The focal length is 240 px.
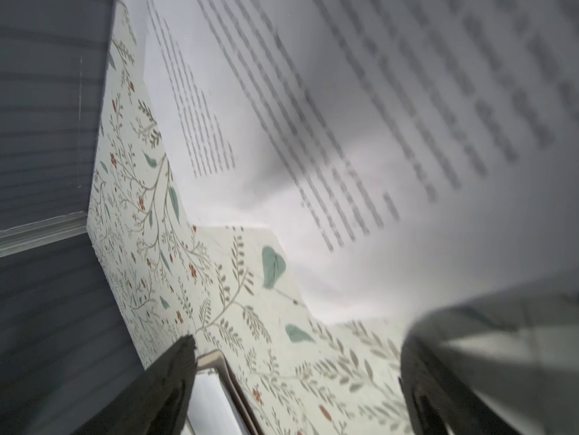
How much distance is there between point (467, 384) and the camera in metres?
0.081

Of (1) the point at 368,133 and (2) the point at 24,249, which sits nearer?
(1) the point at 368,133

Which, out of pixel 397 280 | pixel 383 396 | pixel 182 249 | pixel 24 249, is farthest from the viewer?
pixel 24 249

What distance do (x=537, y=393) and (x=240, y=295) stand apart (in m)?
0.152

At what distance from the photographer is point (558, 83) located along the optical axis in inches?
1.90

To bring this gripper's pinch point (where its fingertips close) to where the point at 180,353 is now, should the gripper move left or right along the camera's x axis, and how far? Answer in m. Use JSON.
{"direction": "left", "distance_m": 0.039}

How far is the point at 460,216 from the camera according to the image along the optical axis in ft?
0.223

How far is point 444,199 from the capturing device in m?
0.069

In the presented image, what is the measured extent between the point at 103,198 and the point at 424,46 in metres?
0.476

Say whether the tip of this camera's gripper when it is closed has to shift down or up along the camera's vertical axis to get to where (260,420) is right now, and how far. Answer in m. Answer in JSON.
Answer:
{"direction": "down", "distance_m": 0.119}

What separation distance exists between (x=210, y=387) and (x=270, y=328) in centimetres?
16.3

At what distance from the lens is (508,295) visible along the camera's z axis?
6.5 centimetres

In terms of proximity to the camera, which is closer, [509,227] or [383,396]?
[509,227]

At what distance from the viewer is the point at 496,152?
0.058 metres

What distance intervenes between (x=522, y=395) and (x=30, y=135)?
526 mm

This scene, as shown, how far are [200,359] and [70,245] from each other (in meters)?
0.642

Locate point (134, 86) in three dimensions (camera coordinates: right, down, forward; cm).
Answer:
(-12.4, -9.8, 19.9)

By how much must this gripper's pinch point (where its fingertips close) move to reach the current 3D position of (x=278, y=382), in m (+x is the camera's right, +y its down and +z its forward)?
(-0.011, 0.061, 0.081)

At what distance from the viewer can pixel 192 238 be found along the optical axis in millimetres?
206

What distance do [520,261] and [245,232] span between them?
124mm

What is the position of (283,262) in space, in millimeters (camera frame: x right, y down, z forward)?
(-3, 22, 131)

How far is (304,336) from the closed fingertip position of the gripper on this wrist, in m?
0.045

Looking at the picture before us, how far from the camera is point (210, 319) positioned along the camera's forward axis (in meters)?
0.232

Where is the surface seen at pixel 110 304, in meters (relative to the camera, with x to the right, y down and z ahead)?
(-0.500, 0.227, 0.710)

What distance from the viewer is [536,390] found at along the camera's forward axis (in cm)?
6.8

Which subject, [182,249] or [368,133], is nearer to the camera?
[368,133]

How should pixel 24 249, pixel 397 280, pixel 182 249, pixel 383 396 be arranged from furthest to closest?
pixel 24 249, pixel 182 249, pixel 383 396, pixel 397 280
